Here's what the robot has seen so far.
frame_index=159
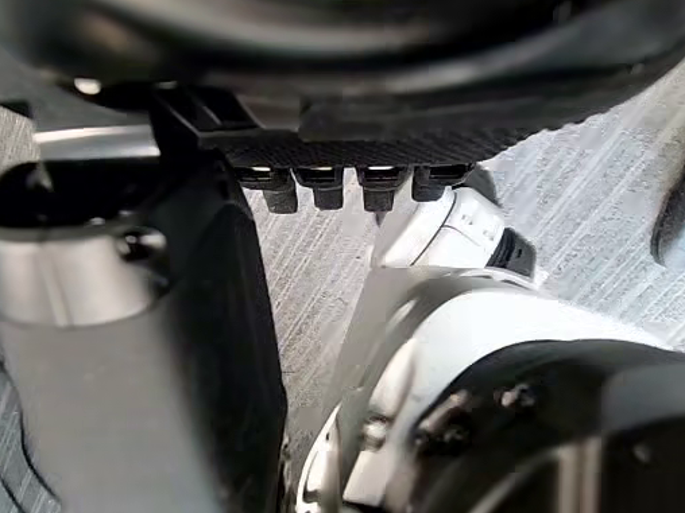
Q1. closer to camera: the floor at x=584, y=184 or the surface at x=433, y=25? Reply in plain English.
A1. Checking the floor at x=584, y=184 against the surface at x=433, y=25, the one with less depth is the surface at x=433, y=25.

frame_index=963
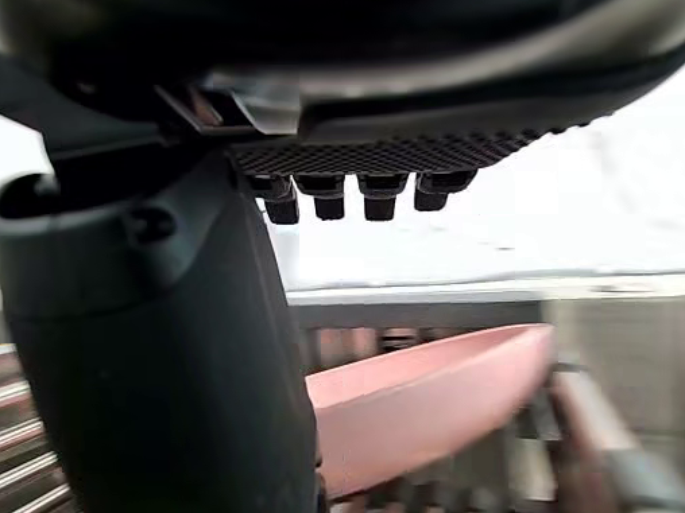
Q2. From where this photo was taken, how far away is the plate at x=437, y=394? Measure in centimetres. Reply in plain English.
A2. The estimated depth of the plate at x=437, y=394 from the camera is 12.0 cm.

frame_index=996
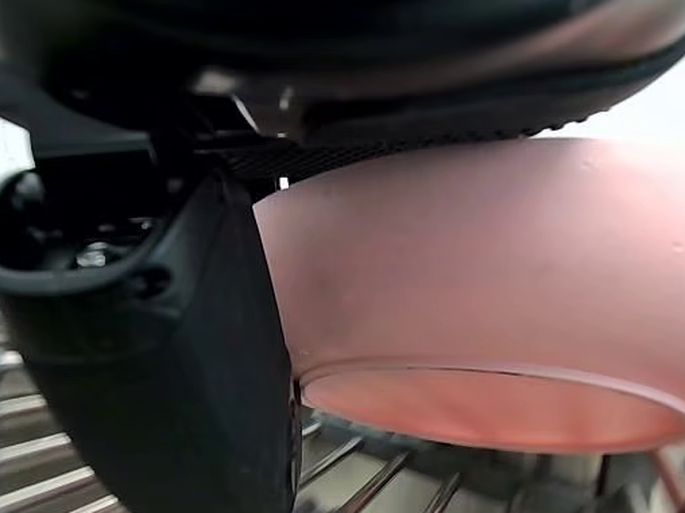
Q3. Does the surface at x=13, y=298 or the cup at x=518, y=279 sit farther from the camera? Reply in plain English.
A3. Seen from the camera, of the surface at x=13, y=298 and the cup at x=518, y=279 the further one is the cup at x=518, y=279.

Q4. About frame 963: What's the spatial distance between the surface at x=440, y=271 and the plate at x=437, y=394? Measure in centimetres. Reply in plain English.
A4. The surface at x=440, y=271 and the plate at x=437, y=394 are 27.3 cm apart.

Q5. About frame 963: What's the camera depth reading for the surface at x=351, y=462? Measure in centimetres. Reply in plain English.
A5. The depth of the surface at x=351, y=462 is 11.3 cm.

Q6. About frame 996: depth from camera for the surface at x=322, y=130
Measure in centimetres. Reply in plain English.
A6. From the look of it, the surface at x=322, y=130 is 6.4 cm from the camera.

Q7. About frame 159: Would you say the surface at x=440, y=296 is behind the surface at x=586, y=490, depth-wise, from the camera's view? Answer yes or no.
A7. Yes

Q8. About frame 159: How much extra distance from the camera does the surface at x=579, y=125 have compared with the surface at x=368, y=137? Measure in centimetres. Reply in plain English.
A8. Taking the surface at x=368, y=137 as the reference, the surface at x=579, y=125 is farther away by 48.0 cm.

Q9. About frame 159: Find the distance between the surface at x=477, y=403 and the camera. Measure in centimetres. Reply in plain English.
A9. From the lens, the surface at x=477, y=403 is about 9.1 cm away.

